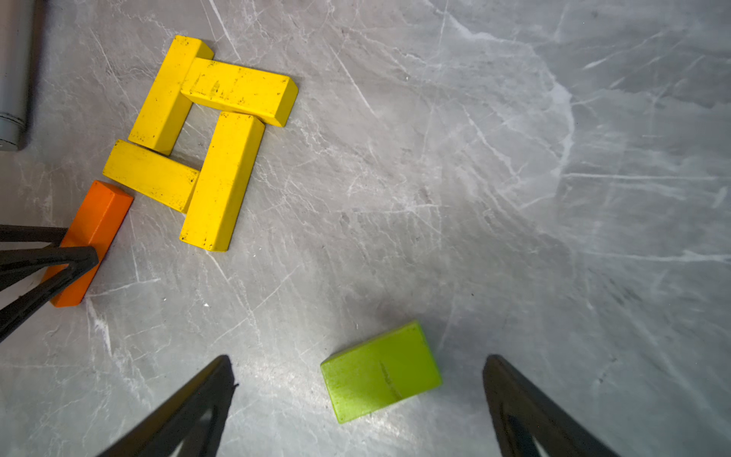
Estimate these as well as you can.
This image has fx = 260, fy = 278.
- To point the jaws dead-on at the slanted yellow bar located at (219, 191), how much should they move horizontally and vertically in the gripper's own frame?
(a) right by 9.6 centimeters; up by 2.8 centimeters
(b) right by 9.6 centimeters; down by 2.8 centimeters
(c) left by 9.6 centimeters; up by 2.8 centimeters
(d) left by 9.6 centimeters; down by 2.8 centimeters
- (c)
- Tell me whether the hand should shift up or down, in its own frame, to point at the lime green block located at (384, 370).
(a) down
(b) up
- (a)
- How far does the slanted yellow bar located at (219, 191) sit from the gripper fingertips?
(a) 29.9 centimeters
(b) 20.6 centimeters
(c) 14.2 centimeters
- (c)
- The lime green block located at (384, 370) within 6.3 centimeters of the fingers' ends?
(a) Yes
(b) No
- (a)
